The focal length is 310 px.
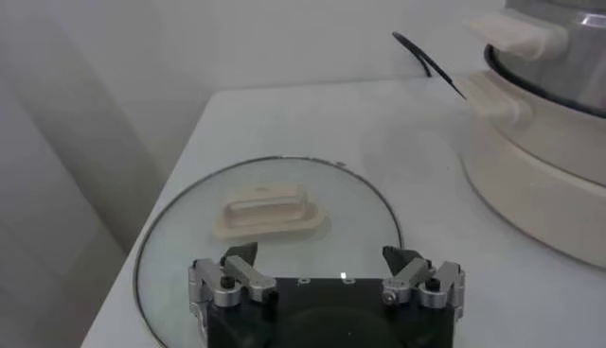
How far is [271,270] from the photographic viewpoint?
0.315 meters

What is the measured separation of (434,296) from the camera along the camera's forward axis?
0.157 m

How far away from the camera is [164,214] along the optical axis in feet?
1.247

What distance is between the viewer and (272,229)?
0.316 m

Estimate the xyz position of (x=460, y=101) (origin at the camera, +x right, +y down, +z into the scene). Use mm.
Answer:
(291, -137, 577)

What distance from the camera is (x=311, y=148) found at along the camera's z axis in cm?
48.5

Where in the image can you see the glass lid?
(276, 213)

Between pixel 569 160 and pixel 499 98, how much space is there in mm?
80

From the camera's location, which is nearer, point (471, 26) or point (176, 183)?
point (471, 26)

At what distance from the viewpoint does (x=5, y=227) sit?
0.479 meters

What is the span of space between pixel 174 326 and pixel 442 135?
0.446 meters

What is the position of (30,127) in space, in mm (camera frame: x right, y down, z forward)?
(-485, -85, 545)

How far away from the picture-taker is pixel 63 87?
2.072ft

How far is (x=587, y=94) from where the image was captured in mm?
247

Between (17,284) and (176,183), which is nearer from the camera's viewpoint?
(176,183)

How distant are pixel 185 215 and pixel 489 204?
0.369m

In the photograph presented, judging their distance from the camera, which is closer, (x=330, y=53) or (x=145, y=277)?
(x=145, y=277)

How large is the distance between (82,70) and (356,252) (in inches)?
25.29
